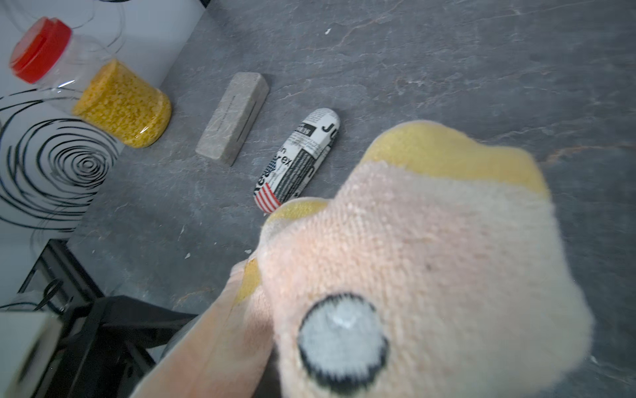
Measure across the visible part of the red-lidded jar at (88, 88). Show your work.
True span: about 12.6 cm
Edges: (69, 113), (114, 57)
Apparent span = sqrt((114 - 69)^2 + (113 - 57)^2) = 72 px
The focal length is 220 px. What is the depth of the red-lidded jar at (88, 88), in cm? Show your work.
Depth = focal length * true span / apparent span = 220 * 12.6 / 72 = 38.5 cm
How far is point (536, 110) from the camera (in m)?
0.239
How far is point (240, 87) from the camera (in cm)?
38.9
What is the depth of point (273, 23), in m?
0.475
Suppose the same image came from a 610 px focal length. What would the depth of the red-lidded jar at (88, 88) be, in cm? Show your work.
Depth = focal length * true span / apparent span = 610 * 12.6 / 72 = 106.8 cm
